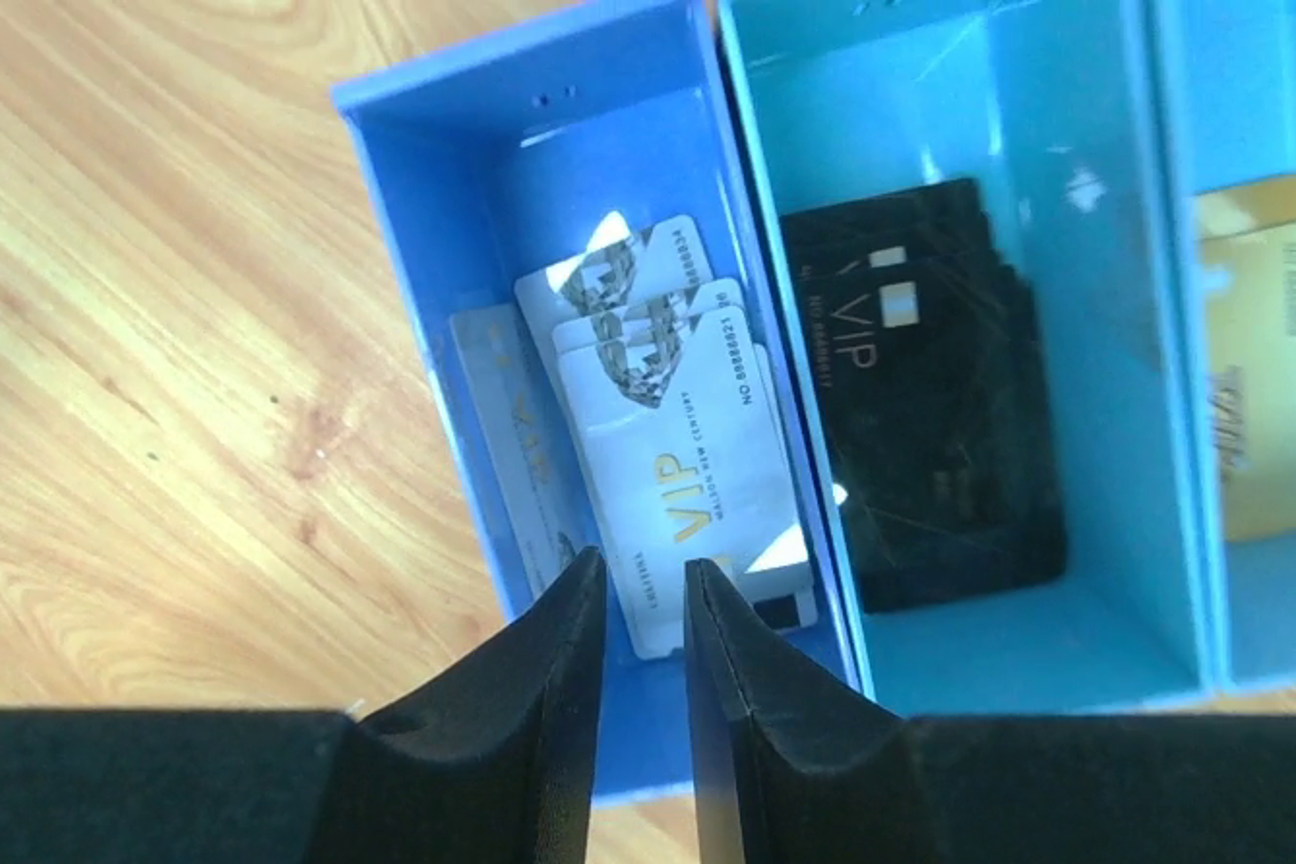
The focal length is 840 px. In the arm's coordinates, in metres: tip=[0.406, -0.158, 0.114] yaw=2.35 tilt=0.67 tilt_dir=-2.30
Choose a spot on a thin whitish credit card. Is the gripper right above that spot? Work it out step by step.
Thin whitish credit card: pixel (684, 456)
Where the gripper would land: (664, 470)
Offset right in the image ≈ 0.006 m
Offset up in the image ≈ 0.004 m
Image right, in the arm's axes = (cos(yaw), sin(yaw)) = (cos(2.35), sin(2.35)) = (-0.703, 0.711)
Image up, in the arm's axes = (-sin(yaw), cos(yaw)) = (-0.711, -0.703)
Move = offset right * image right + offset up * image up = 0.006 * (-0.703, 0.711) + 0.004 * (-0.711, -0.703) = (-0.007, 0.001) m
Target = tip + move = (0.406, -0.158) + (-0.007, 0.001) = (0.399, -0.157) m
Length of the move = sqrt((-0.007)^2 + 0.001^2) = 0.007 m
Lined up (within 0.02 m)? 0.007 < 0.02, so yes
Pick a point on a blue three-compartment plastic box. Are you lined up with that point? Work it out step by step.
Blue three-compartment plastic box: pixel (1112, 105)
Where the gripper would land: (664, 470)
Offset right in the image ≈ 0.091 m
Offset up in the image ≈ 0.088 m
Image right, in the arm's axes = (cos(yaw), sin(yaw)) = (cos(2.35), sin(2.35)) = (-0.703, 0.711)
Image up, in the arm's axes = (-sin(yaw), cos(yaw)) = (-0.711, -0.703)
Move = offset right * image right + offset up * image up = 0.091 * (-0.703, 0.711) + 0.088 * (-0.711, -0.703) = (-0.127, 0.003) m
Target = tip + move = (0.406, -0.158) + (-0.127, 0.003) = (0.279, -0.155) m
Length of the move = sqrt((-0.127)^2 + 0.003^2) = 0.127 m
Lined up (within 0.02 m)? 0.127 >= 0.02, so no
